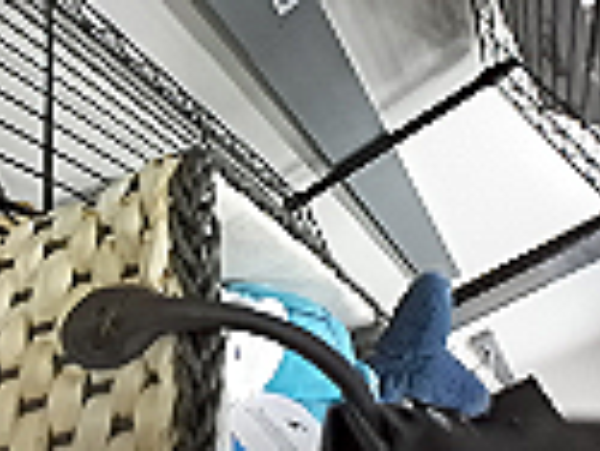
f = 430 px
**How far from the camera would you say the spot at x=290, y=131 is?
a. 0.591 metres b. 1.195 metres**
a. 0.591 metres

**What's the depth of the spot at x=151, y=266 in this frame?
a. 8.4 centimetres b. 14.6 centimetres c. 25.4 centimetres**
b. 14.6 centimetres

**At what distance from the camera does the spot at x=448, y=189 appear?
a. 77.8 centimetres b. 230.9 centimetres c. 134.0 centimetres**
a. 77.8 centimetres

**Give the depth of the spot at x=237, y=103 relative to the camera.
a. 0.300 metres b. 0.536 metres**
b. 0.536 metres

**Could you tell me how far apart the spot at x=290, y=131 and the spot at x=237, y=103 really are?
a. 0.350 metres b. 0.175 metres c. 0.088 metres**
c. 0.088 metres

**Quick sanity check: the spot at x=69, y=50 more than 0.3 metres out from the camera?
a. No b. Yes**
b. Yes

